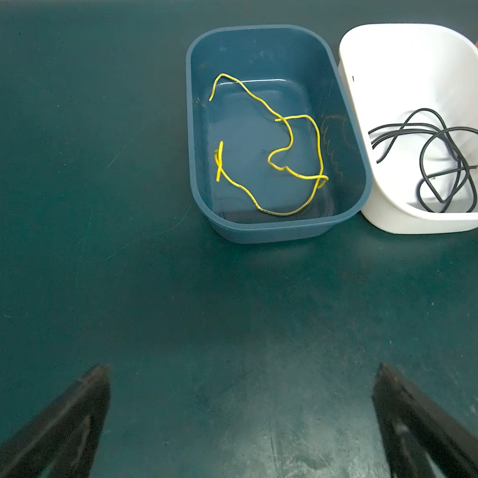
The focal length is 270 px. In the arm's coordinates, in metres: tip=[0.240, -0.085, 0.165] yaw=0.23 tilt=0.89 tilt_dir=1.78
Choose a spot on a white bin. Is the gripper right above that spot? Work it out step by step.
White bin: at (407, 67)
Where the gripper would land: (232, 370)
Gap right in the image ≈ 0.235 m
Gap up in the image ≈ 0.341 m
Image right, in the arm's axes = (cos(yaw), sin(yaw)) = (cos(0.23), sin(0.23)) = (0.974, 0.228)
Image up, in the arm's axes = (-sin(yaw), cos(yaw)) = (-0.228, 0.974)
Move = gap right × image right + gap up × image up = 0.235 × (0.974, 0.228) + 0.341 × (-0.228, 0.974) = (0.151, 0.386) m
Target = tip + move = (0.240, -0.085) + (0.151, 0.386) = (0.391, 0.301) m
Distance to move = √(0.151² + 0.386²) = 0.414 m
Lined up (within 0.02 m)? 0.414 ≥ 0.02, so no
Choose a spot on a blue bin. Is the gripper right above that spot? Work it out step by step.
Blue bin: at (280, 58)
Where the gripper would land: (232, 370)
Gap right in the image ≈ 0.061 m
Gap up in the image ≈ 0.338 m
Image right, in the arm's axes = (cos(yaw), sin(yaw)) = (cos(0.23), sin(0.23)) = (0.974, 0.228)
Image up, in the arm's axes = (-sin(yaw), cos(yaw)) = (-0.228, 0.974)
Move = gap right × image right + gap up × image up = 0.061 × (0.974, 0.228) + 0.338 × (-0.228, 0.974) = (-0.018, 0.343) m
Target = tip + move = (0.240, -0.085) + (-0.018, 0.343) = (0.222, 0.258) m
Distance to move = √((-0.018)² + 0.343²) = 0.343 m
Lined up (within 0.02 m)? 0.343 ≥ 0.02, so no
